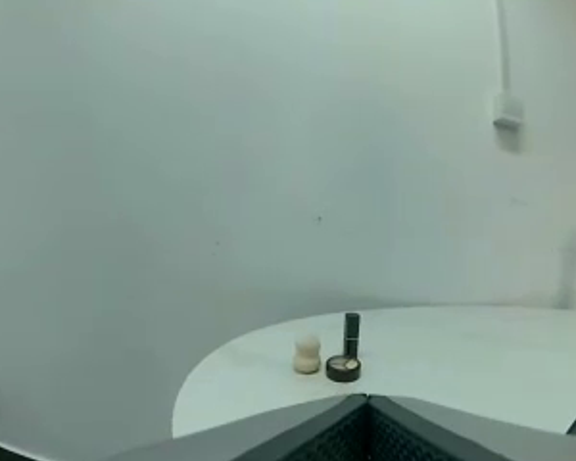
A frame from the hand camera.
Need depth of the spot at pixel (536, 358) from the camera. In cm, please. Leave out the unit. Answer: 35.2
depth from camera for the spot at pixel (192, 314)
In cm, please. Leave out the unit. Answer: 73.8
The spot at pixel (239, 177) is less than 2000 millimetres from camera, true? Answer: yes
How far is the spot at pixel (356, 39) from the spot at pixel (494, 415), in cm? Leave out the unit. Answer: 87.2
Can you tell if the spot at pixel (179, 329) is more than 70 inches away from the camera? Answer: no
